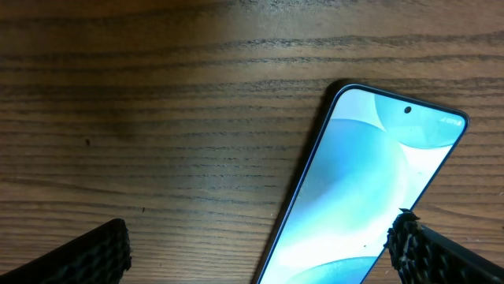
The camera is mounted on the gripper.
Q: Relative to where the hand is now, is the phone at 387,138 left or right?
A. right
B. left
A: A
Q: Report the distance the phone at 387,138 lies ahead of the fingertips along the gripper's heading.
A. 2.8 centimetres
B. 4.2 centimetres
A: B
